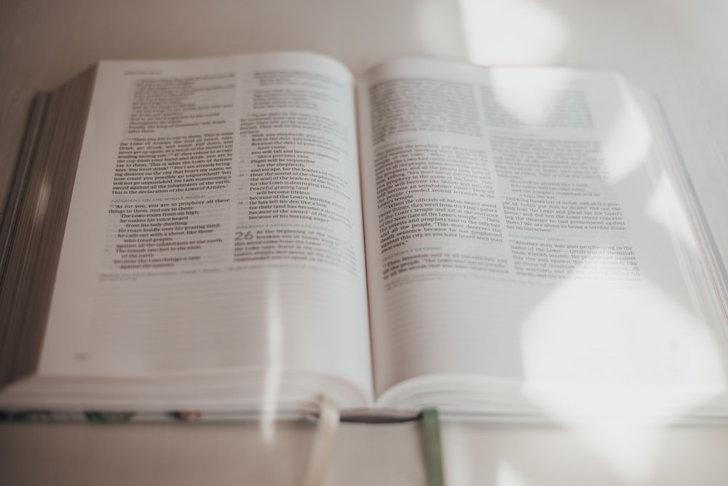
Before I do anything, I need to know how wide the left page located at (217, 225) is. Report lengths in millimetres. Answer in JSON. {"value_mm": 162}
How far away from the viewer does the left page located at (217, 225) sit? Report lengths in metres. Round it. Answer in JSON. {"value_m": 0.40}
